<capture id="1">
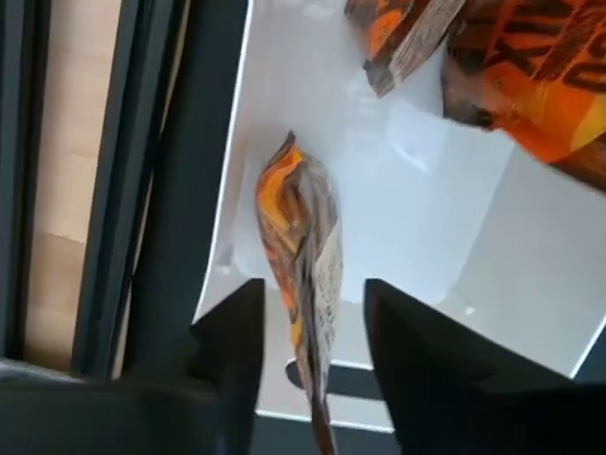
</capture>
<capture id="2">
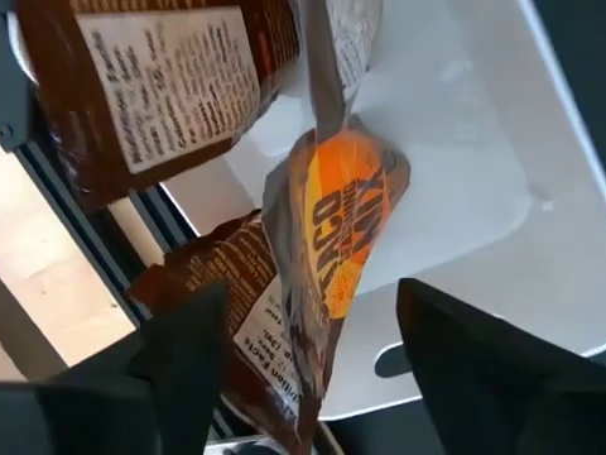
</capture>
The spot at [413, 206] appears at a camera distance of 21 cm.
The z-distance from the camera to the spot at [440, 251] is 22 cm.
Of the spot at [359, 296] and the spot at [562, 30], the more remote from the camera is the spot at [359, 296].
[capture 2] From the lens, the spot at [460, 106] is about 19 cm away.
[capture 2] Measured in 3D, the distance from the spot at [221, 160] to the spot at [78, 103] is 12 cm.
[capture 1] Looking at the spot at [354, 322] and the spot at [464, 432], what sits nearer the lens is the spot at [464, 432].
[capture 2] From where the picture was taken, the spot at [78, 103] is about 9 cm away.
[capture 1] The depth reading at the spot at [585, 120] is 11 cm.
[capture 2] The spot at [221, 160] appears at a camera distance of 21 cm.
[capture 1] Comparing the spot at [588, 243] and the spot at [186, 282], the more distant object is the spot at [186, 282].
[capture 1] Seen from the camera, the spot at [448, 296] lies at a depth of 23 cm.
